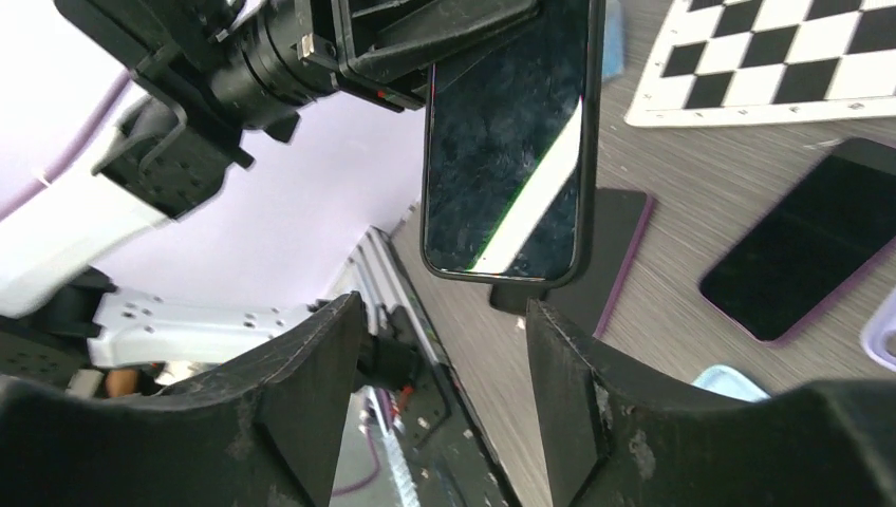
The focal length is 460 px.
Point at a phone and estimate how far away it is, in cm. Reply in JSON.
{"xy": [804, 252], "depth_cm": 30.5}
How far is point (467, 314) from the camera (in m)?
0.550
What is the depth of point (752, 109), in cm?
37.2
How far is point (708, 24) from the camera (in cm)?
43.5
